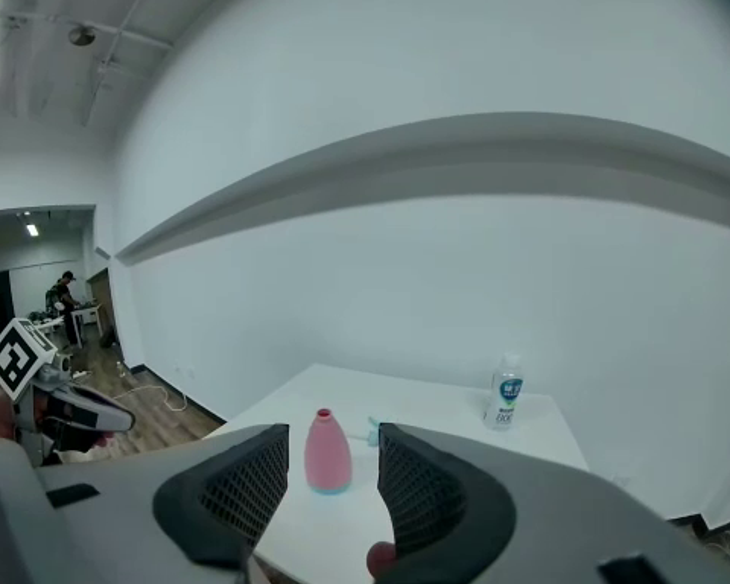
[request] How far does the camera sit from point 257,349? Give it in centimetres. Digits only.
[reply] 106
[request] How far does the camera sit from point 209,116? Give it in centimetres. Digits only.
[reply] 84
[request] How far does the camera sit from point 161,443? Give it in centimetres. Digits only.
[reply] 105
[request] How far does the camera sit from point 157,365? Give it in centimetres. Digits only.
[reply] 183
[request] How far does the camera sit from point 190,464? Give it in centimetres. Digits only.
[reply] 5
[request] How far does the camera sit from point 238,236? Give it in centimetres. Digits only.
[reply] 104
